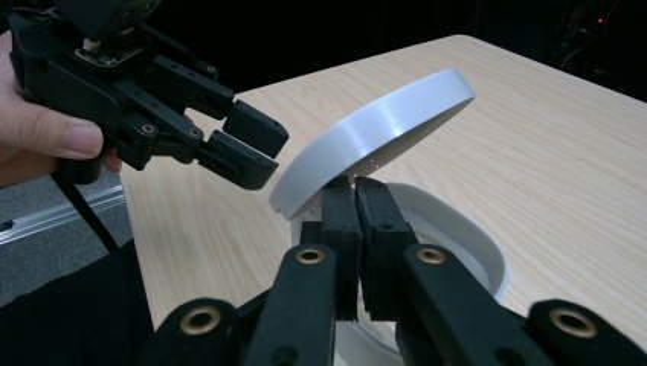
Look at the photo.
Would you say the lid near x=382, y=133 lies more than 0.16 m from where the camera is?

No

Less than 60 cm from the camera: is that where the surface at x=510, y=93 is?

Yes

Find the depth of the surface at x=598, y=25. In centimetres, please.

153.9 cm

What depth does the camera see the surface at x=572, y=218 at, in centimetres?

28.2 cm

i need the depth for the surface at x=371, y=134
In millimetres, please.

92 mm

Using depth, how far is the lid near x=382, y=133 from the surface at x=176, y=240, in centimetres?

23.4 cm

